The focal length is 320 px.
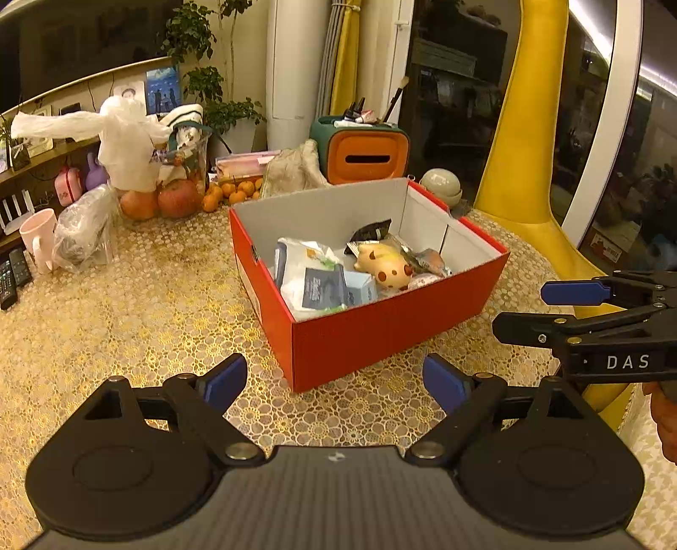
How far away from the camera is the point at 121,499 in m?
0.037

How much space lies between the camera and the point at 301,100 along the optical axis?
59.46 inches

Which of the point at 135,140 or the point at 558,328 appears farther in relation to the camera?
the point at 135,140

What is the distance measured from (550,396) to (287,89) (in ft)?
5.865

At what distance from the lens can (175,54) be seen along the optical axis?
115.6 cm

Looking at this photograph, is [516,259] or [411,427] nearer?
[411,427]

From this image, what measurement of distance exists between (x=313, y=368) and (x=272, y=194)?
0.411 meters

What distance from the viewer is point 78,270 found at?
408 millimetres

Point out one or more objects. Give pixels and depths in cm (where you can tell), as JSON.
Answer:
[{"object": "red cardboard box", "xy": [381, 339], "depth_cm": 30.6}, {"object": "pink mug", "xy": [38, 237]}, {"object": "white plastic bag", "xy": [123, 140], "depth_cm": 36.7}, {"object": "orange tissue holder", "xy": [366, 155], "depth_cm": 60.8}, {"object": "spotted pig toy", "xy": [387, 267], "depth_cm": 35.5}]

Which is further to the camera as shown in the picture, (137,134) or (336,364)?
(137,134)

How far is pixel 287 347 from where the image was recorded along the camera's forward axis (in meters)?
0.261

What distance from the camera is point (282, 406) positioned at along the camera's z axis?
0.292 metres

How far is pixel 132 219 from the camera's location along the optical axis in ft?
1.691

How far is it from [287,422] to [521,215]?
0.638 meters

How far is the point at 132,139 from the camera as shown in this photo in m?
0.376

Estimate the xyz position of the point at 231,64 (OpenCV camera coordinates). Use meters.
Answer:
(-0.586, -1.218, 1.406)

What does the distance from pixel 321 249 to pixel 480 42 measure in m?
2.581

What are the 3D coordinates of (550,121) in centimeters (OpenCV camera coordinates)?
(46.3, -34.6, 50.1)
